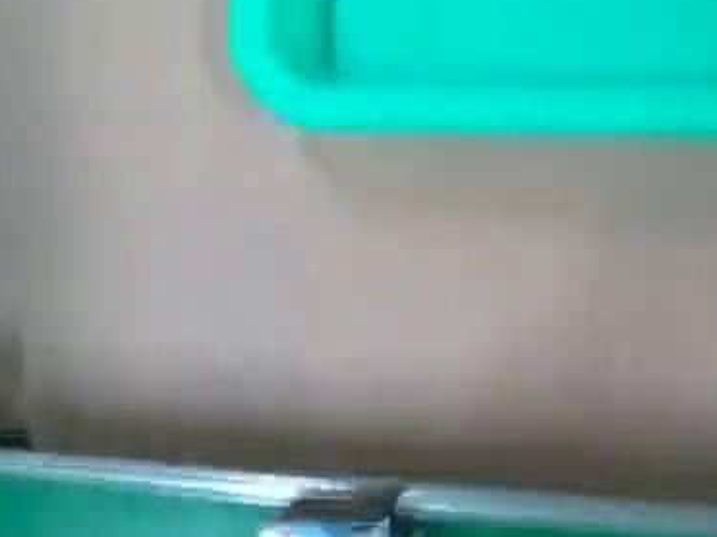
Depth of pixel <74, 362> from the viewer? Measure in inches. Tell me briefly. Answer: Pixel <74, 362> is at a depth of 12.3 in.
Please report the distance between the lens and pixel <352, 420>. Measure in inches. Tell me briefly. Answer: Pixel <352, 420> has a depth from the camera of 11.1 in.
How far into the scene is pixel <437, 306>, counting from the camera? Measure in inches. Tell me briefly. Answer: The photo places pixel <437, 306> at a depth of 10.9 in.
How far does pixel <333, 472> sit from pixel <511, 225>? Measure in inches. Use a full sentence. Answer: The direct distance between pixel <511, 225> and pixel <333, 472> works out to 4.5 in.
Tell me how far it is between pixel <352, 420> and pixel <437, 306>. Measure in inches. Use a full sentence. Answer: The real-world distance between pixel <352, 420> and pixel <437, 306> is approximately 2.1 in.
